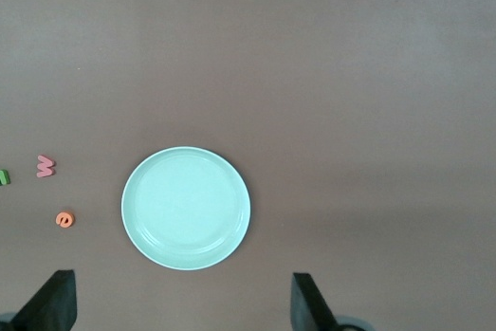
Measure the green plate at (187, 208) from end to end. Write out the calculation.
Physical size ~ 19.9 cm
Endpoints: (141, 163), (230, 253)
Size in the image = sqrt((230 - 141)**2 + (253 - 163)**2) = 127 px
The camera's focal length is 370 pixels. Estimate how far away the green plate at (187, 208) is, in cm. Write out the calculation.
Depth = focal length * physical size / size in the image = 370 * 19.9 / 127 = 58.0 cm
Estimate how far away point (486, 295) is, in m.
0.597
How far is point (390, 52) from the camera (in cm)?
54.1
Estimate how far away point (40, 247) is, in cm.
60.4
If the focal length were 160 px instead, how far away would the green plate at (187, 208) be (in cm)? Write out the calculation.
Depth = focal length * physical size / size in the image = 160 * 19.9 / 127 = 25.1 cm
